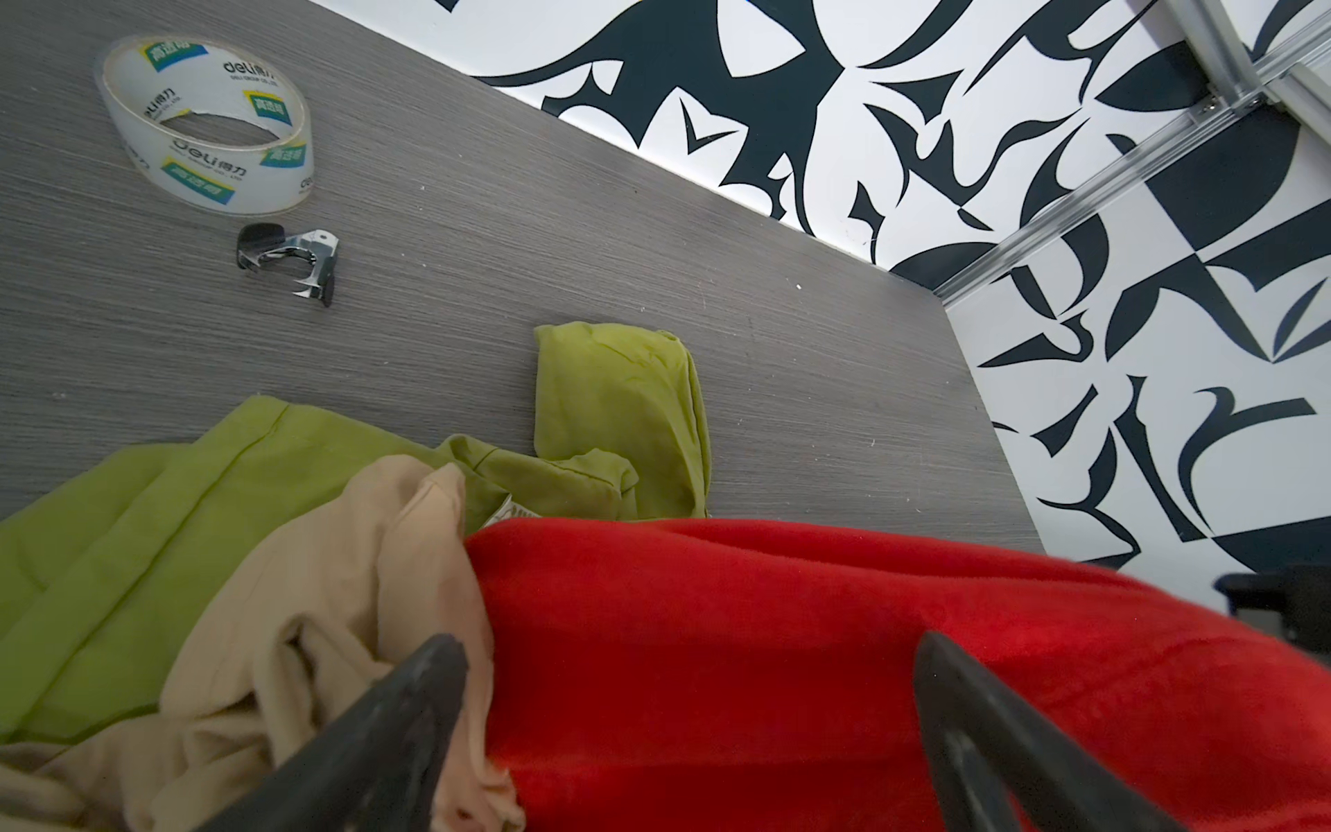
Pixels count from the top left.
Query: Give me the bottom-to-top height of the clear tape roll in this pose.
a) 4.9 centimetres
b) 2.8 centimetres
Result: a
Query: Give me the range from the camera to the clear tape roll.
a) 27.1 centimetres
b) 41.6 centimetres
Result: a
